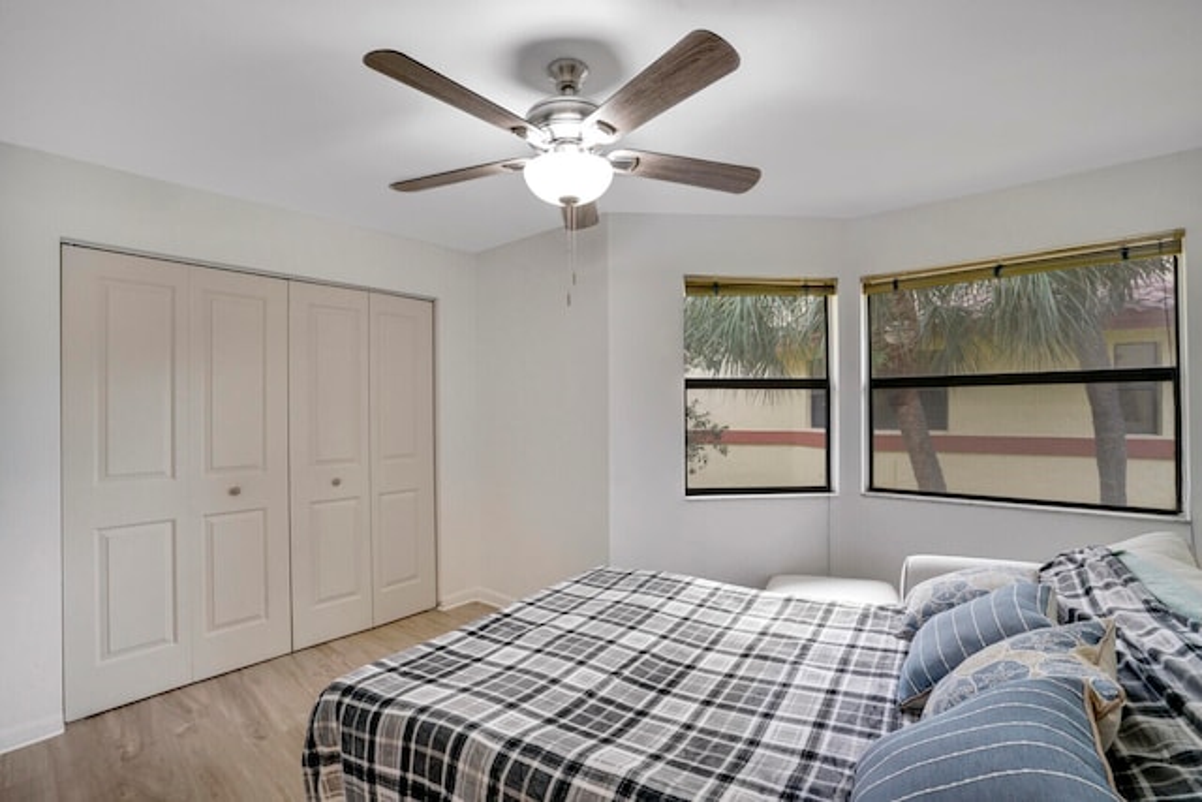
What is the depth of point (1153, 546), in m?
1.967
